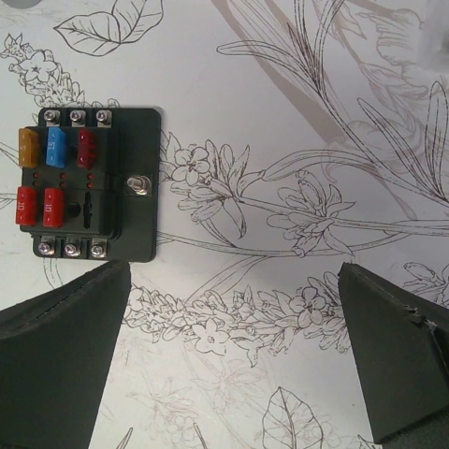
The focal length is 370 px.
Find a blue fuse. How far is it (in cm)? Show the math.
Position in the image: (56, 137)
Endpoints: (56, 127), (56, 166)
Size in the image = 166 - 127 = 39 px
True size ~ 2.0 cm
Distance = focal length * true size / size in the image = 370 * 2.0 / 39 = 19.0 cm
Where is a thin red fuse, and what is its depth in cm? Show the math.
Position in the image: (54, 195)
Endpoints: (53, 188), (53, 226)
Size in the image = 226 - 188 = 38 px
True size ~ 1.9 cm
Distance = focal length * true size / size in the image = 370 * 1.9 / 38 = 18.5 cm
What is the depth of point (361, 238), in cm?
19.8
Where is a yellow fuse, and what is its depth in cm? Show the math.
Position in the image: (27, 136)
Endpoints: (29, 129), (29, 166)
Size in the image = 166 - 129 = 37 px
True size ~ 1.9 cm
Distance = focal length * true size / size in the image = 370 * 1.9 / 37 = 19.0 cm
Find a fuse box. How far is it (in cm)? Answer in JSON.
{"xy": [88, 159], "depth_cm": 18.3}
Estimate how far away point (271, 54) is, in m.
0.20
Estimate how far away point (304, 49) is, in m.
0.20
